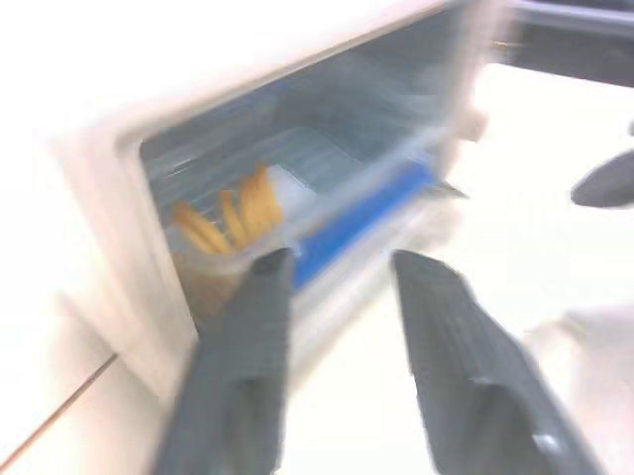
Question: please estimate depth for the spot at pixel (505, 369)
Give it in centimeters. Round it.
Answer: I'd say 6 centimeters.

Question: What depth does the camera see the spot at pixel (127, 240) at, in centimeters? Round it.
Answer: Roughly 11 centimeters.

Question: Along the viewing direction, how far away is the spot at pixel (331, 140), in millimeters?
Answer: It's 340 millimeters away.

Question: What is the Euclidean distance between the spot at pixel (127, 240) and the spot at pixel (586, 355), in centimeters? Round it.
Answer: Just about 27 centimeters.

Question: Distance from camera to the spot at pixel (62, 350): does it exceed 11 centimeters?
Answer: yes

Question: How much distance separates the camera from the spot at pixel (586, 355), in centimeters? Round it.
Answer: About 24 centimeters from the camera.

